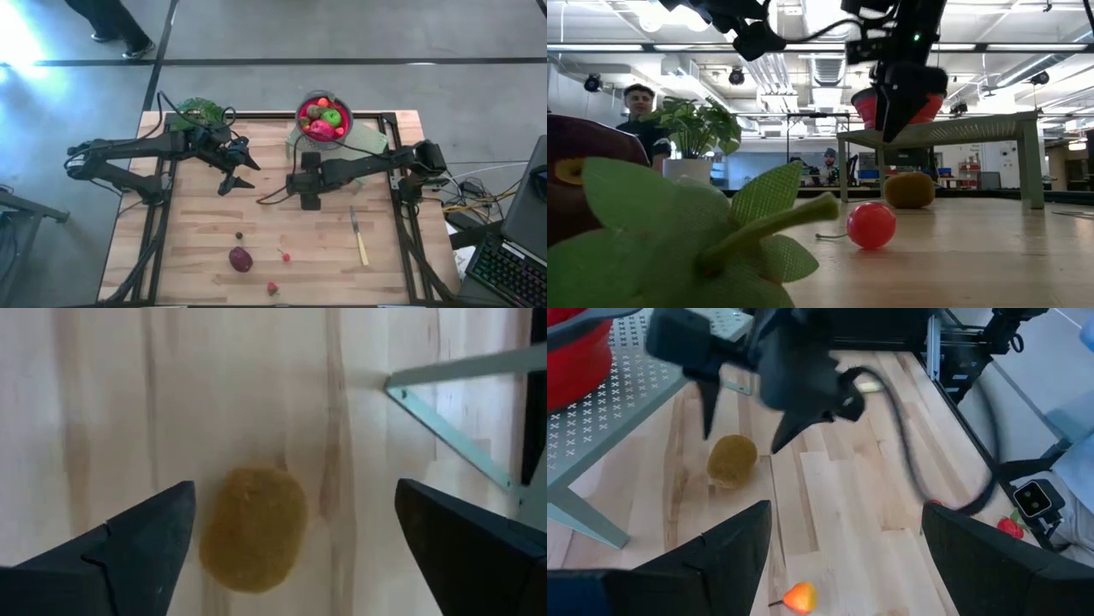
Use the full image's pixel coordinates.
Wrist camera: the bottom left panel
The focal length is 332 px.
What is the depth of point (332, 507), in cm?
24.5
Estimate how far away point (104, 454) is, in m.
0.181
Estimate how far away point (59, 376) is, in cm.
16.9
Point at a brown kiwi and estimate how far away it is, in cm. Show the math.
Location: (252, 530)
Opposite edges: (234, 590), (275, 467)
Size in the image = √((275 − 234)² + (590 − 467)²) = 130 px
True size ≈ 7.0 cm
Depth = focal length × true size ÷ size in the image = 332 × 7.0 ÷ 130 = 17.9 cm
